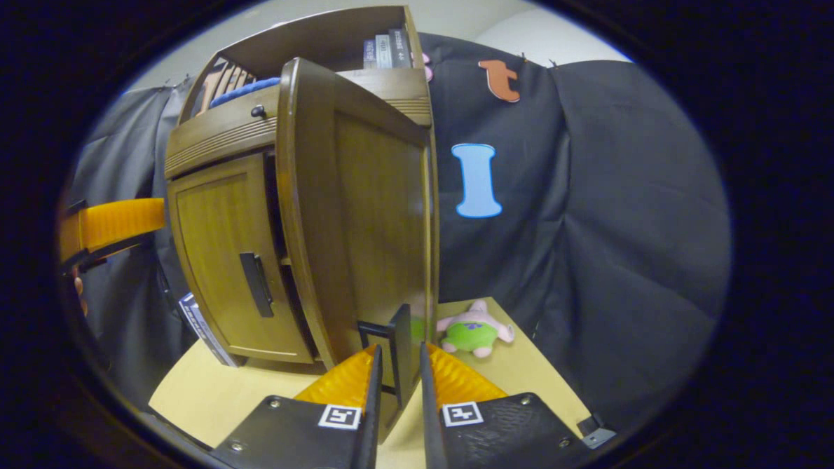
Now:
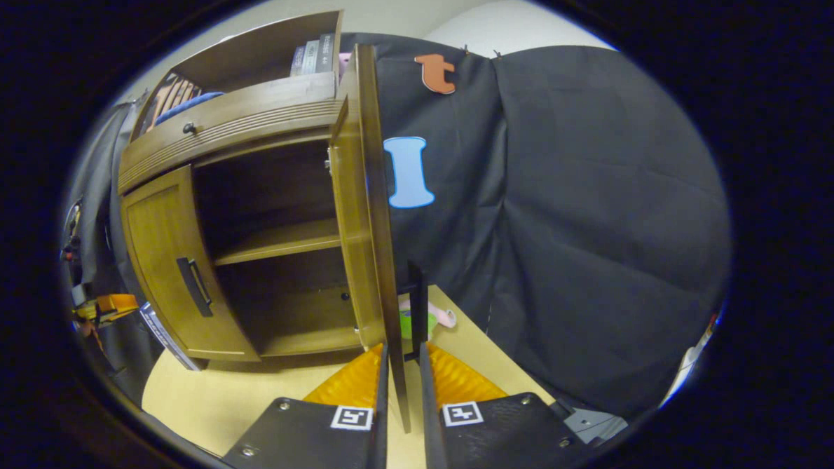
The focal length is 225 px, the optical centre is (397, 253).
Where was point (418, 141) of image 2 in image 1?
[486, 149]
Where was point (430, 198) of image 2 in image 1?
[497, 208]
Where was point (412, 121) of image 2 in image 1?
[481, 128]
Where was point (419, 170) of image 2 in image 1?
[488, 179]
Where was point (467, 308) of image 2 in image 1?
[519, 323]
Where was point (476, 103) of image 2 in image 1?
[541, 114]
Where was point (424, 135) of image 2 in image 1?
[493, 143]
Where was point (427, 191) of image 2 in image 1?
[494, 202]
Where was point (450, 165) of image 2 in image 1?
[518, 176]
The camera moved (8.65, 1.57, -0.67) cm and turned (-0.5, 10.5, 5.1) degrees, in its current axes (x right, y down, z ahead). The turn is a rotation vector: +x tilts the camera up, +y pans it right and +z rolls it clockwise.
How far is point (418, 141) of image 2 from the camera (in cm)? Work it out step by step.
In image 1: (486, 149)
Lens distortion: too large to triangulate
Estimated depth ≈ 80.2 cm
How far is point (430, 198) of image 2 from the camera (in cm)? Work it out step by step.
In image 1: (497, 208)
Lens distortion: too large to triangulate
Estimated depth ≈ 86.0 cm
